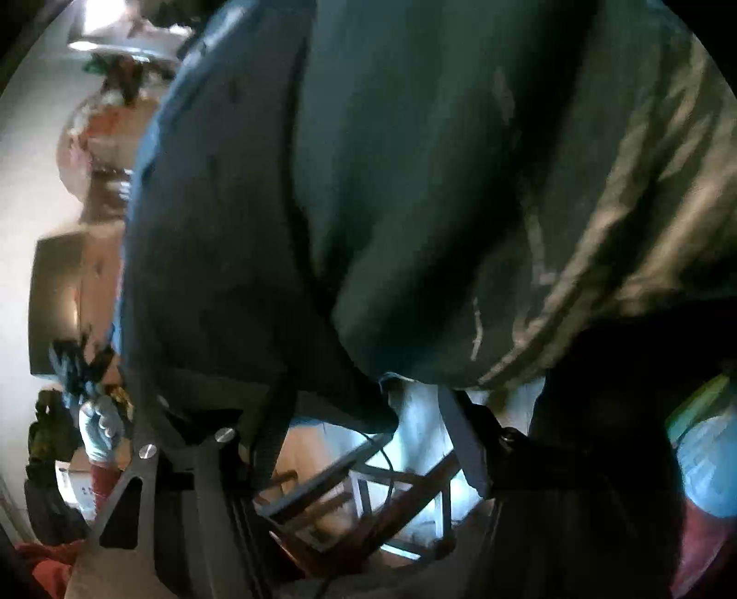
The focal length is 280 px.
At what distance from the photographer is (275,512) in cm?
37.9

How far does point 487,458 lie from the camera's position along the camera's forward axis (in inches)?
2.45

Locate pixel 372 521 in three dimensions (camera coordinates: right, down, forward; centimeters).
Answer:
(1.5, 33.4, 34.6)

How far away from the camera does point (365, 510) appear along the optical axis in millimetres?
589

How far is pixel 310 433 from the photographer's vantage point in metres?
0.99

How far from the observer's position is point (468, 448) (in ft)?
0.25

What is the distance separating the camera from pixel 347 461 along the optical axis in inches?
20.73

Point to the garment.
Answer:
[231,231]

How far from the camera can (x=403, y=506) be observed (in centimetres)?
37.7

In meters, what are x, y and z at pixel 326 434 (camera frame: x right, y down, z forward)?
(-0.128, 0.457, 0.926)

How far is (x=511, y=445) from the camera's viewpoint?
0.06m

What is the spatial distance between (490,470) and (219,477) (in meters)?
0.07
